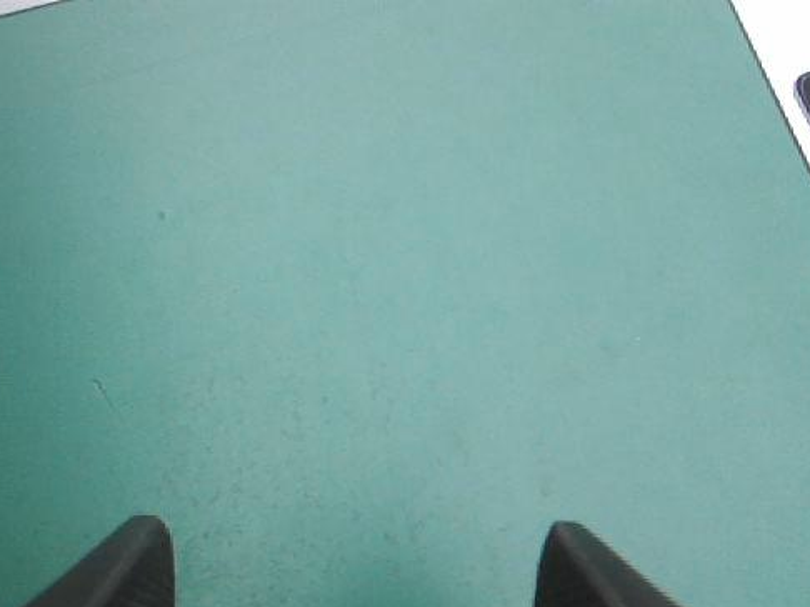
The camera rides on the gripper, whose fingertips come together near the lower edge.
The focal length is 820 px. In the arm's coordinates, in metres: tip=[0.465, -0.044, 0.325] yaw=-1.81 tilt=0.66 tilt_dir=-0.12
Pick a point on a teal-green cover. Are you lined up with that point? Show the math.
Teal-green cover: at (364, 290)
Where the gripper would land, going straight down: (395, 598)
Offset right in the picture ≈ -0.015 m
Offset up in the picture ≈ 0.141 m
Picture right, in the arm's axes = (cos(yaw), sin(yaw)) = (cos(-1.81), sin(-1.81)) = (-0.237, -0.972)
Picture up, in the arm's axes = (-sin(yaw), cos(yaw)) = (0.972, -0.237)
Move = offset right × picture right + offset up × picture up = -0.015 × (-0.237, -0.972) + 0.141 × (0.972, -0.237) = (0.141, -0.019) m
Target = tip + move = (0.465, -0.044) + (0.141, -0.019) = (0.606, -0.063) m
Length of the move = √(0.141² + (-0.019)²) = 0.142 m
Lined up (within 0.02 m)? 0.142 ≥ 0.02, so no
